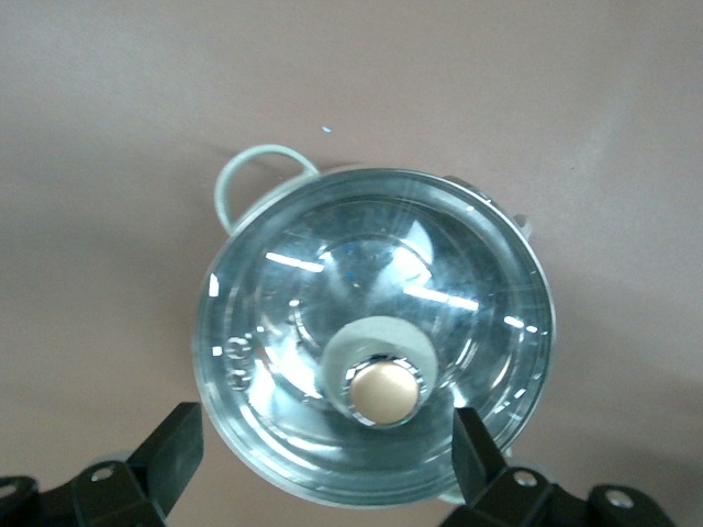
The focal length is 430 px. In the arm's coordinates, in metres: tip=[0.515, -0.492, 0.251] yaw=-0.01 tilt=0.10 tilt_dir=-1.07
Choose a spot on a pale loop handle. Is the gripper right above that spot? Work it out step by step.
Pale loop handle: pixel (237, 161)
Spot straight below the gripper: (329, 350)
Offset right in the image ≈ -0.054 m
Offset up in the image ≈ 0.110 m
Image right, in the arm's axes = (cos(yaw), sin(yaw)) = (cos(-0.01), sin(-0.01)) = (1.000, -0.010)
Image up, in the arm's axes = (-sin(yaw), cos(yaw)) = (0.010, 1.000)
Move = offset right × image right + offset up × image up = -0.054 × (1.000, -0.010) + 0.110 × (0.010, 1.000) = (-0.053, 0.111) m
Goal = tip + move = (0.515, -0.492) + (-0.053, 0.111) = (0.462, -0.381) m
Length of the move = √((-0.053)² + 0.111²) = 0.123 m
Lined up (within 0.02 m)? 0.123 ≥ 0.02, so no
